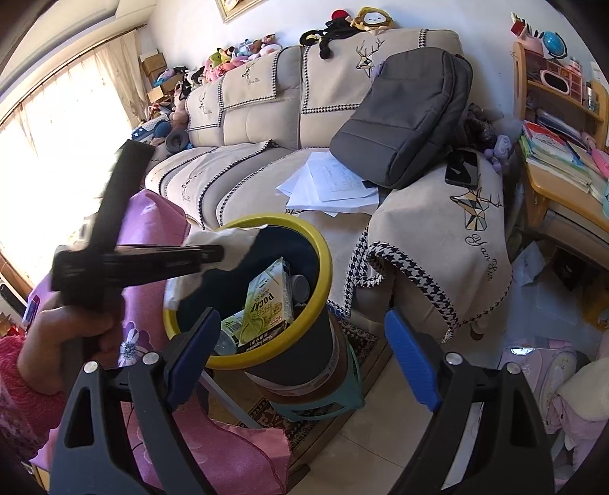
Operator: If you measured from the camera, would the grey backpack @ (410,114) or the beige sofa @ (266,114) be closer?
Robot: The grey backpack.
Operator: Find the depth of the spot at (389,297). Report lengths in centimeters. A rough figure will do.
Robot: Approx. 55 centimeters.
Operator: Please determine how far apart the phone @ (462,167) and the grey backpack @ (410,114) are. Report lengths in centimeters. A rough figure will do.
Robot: Approx. 16 centimeters.
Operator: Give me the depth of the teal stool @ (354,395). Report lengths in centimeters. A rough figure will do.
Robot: Approx. 55 centimeters.
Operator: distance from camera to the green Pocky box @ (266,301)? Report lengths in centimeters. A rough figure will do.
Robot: Approx. 30 centimeters.
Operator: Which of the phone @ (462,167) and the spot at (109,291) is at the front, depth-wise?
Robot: The spot at (109,291).
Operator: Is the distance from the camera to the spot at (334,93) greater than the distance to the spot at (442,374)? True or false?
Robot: True.
